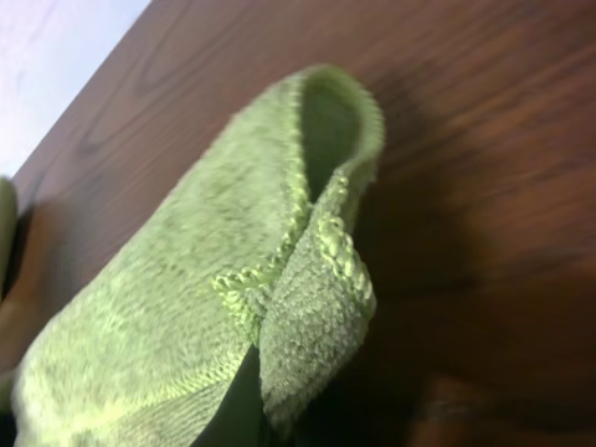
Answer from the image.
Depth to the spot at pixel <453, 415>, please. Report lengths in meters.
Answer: Approximately 0.078 meters.
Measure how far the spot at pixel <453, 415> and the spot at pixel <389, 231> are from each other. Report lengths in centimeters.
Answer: Roughly 4.2 centimeters.
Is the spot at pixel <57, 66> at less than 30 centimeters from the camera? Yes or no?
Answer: No.
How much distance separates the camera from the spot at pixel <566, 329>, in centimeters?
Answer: Around 7.1 centimeters.
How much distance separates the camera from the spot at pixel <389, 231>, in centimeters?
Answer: The camera is 10.1 centimeters from the spot at pixel <389, 231>.
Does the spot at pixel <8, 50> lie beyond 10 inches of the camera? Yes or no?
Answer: Yes.
